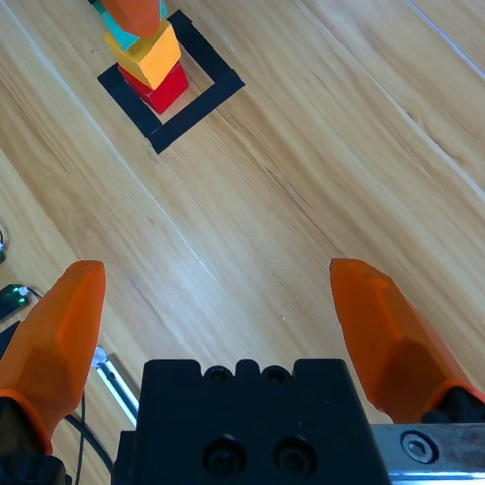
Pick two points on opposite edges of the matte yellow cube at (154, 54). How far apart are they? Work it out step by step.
Real size ~ 4.8 cm
Edge pixels: (120, 63), (179, 49)
Apparent size = sqrt((179 - 120)**2 + (63 - 49)**2) = 61 px
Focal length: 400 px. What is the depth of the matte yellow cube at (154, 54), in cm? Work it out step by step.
Depth = focal length * real size / apparent size = 400 * 4.8 / 61 = 31.5 cm
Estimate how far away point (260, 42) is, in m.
0.362
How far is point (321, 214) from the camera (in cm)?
34.0
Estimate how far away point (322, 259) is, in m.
0.337
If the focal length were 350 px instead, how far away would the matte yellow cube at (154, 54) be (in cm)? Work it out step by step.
Depth = focal length * real size / apparent size = 350 * 4.8 / 61 = 27.5 cm
